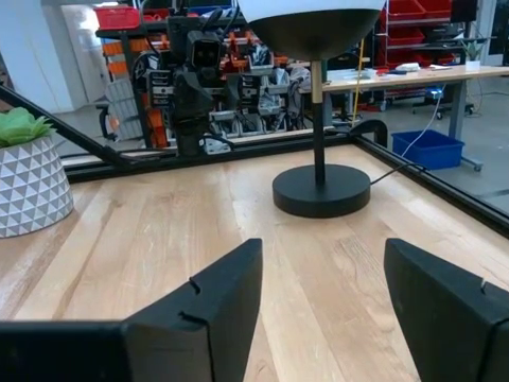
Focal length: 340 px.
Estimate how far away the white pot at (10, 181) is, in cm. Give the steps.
Real span: about 12.1 cm
Edge pixels: (3, 149), (19, 233)
Span in the image = sqrt((19 - 3)^2 + (233 - 149)^2) = 86 px
Depth = focal length * real span / span in the image = 340 * 12.1 / 86 = 47.8 cm
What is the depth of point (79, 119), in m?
4.938
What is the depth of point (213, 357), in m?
0.062
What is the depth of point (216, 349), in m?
0.063
